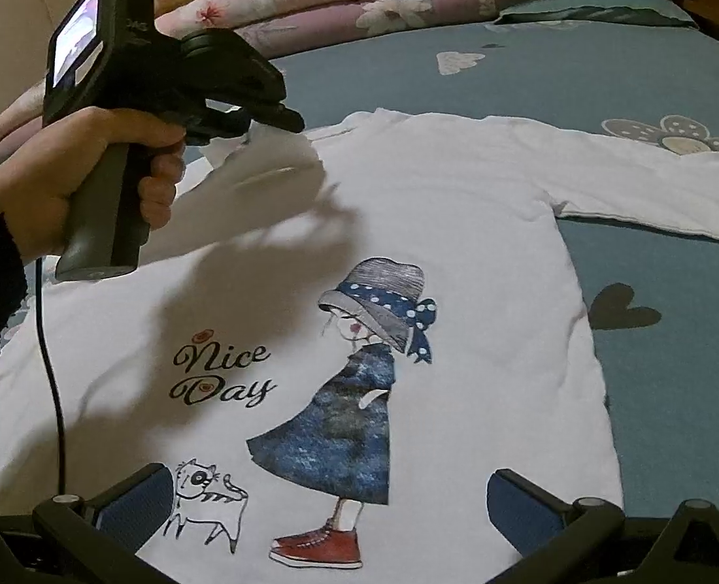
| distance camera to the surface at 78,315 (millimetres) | 363 |
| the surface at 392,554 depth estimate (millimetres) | 170 |
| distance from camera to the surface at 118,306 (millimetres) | 356 |
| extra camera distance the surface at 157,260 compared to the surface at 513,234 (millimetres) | 96 |
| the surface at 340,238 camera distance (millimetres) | 342 |
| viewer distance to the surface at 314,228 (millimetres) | 363 |
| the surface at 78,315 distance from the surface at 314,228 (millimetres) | 212 |
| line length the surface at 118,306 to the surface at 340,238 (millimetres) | 184 |
